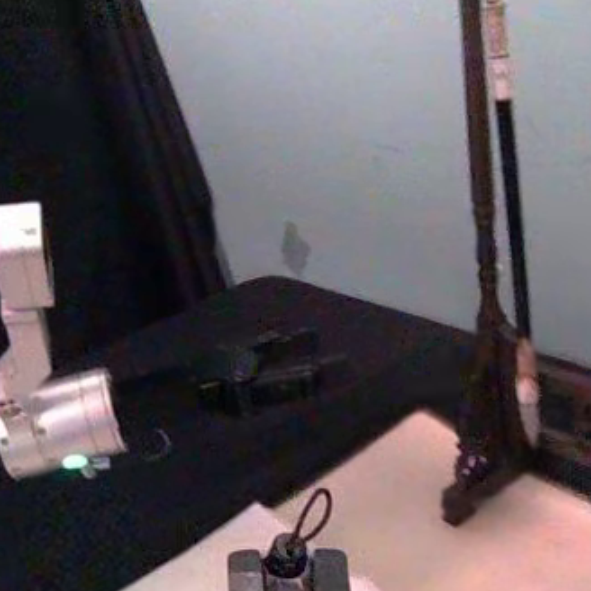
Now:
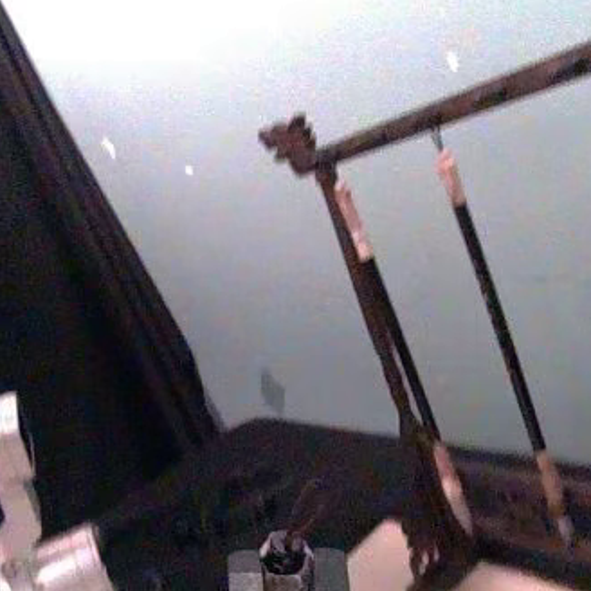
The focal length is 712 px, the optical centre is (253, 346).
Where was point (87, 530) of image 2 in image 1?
[100, 377]
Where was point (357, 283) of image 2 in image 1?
[475, 132]
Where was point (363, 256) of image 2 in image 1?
[498, 95]
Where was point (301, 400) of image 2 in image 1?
[328, 264]
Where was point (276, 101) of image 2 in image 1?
out of view
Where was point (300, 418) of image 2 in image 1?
[321, 283]
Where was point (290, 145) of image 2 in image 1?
out of view
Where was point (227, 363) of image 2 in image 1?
[250, 210]
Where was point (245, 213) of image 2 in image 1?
[309, 37]
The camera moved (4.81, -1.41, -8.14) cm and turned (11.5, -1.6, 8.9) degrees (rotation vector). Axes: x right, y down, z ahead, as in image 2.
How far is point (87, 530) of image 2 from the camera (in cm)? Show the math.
In image 1: (100, 377)
Lens distortion: small
Without the rotation = (100, 377) rotated by (-11.5, 1.6, -8.9) degrees = (134, 545)
Disparity in x = 134 - 87 = 47 px
Pixels from centre = 134 - 253 = -119 px
Depth = (focal length × move right - pixels from centre × move ahead) / disparity = (712 × 4.81 - (-119) × (-8.14)) / 47 = (3424.72 - 968.66) / 47 = 2456.06 / 47 = 52.3 cm
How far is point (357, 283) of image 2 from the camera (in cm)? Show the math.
In image 1: (475, 132)
Lens distortion: small
Without the rotation = (475, 132) rotated by (-11.5, 1.6, -8.9) degrees = (463, 248)
Disparity in x = 463 - 357 = 106 px
Pixels from centre = 463 - 253 = 210 px
Depth = (focal length × move right - pixels from centre × move ahead) / disparity = (712 × 4.81 - 210 × (-8.14)) / 106 = (3424.72 - (-1709.4)) / 106 = 5134.12 / 106 = 48.4 cm
